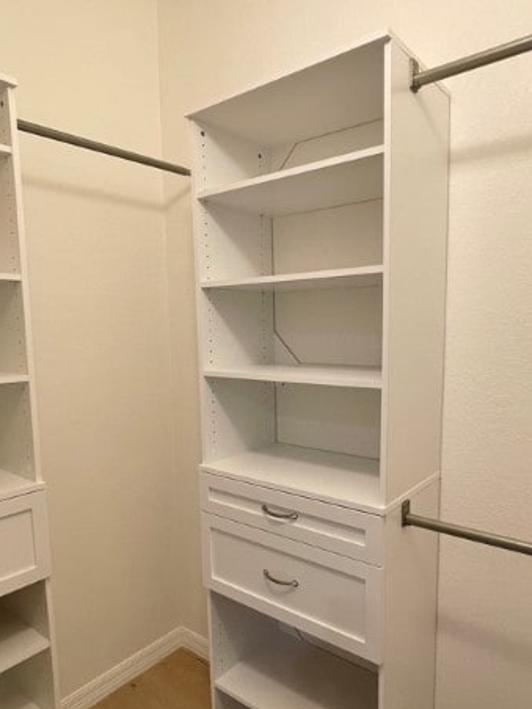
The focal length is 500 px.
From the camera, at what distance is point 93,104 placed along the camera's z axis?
6.59 feet

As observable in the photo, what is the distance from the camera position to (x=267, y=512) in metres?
1.41

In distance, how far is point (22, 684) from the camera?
1619 mm

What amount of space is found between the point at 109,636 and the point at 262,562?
40.1 inches

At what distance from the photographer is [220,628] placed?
5.39 ft

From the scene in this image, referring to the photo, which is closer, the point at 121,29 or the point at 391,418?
the point at 391,418

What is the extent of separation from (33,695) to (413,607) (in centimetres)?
126

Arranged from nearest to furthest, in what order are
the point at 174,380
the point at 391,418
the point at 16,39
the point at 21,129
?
1. the point at 391,418
2. the point at 21,129
3. the point at 16,39
4. the point at 174,380

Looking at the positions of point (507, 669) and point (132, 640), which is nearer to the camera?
point (507, 669)

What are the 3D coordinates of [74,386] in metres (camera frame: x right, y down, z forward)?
(-0.72, 0.13, 1.93)

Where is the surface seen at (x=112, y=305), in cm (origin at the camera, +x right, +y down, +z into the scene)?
(-61, -19, 205)

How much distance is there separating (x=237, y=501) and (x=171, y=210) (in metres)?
1.30

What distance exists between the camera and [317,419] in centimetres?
175

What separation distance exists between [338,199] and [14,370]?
1.11 metres

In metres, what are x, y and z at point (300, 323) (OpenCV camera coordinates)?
(0.12, -0.10, 1.79)

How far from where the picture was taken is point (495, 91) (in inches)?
53.3

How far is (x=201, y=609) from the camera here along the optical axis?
7.17 feet

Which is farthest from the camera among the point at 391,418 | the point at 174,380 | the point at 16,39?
the point at 174,380

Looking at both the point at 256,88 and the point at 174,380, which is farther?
the point at 174,380

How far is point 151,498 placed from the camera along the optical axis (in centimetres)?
219

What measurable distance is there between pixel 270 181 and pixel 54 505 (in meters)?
1.37

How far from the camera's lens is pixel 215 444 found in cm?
164

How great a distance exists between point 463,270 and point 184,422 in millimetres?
1334
